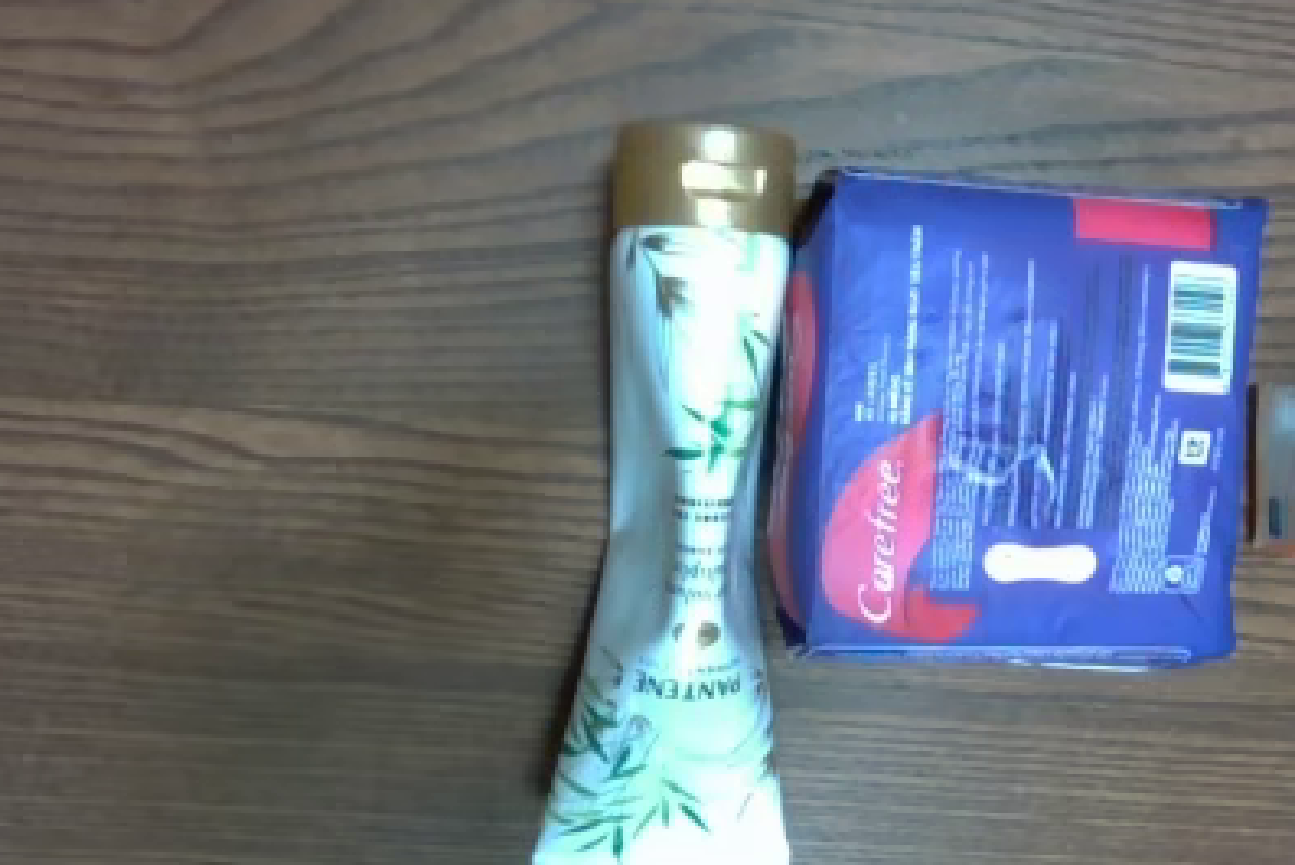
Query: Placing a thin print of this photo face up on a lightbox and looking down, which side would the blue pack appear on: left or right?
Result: Right.
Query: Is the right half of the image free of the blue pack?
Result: No.
